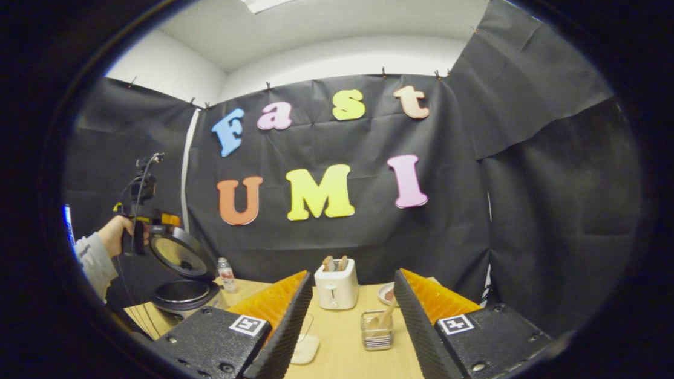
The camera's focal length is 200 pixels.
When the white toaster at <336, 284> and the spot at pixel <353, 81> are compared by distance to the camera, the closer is the white toaster at <336, 284>.
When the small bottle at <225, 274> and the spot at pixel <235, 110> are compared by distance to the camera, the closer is the small bottle at <225, 274>.
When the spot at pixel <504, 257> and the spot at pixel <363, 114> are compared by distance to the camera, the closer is the spot at pixel <504, 257>.
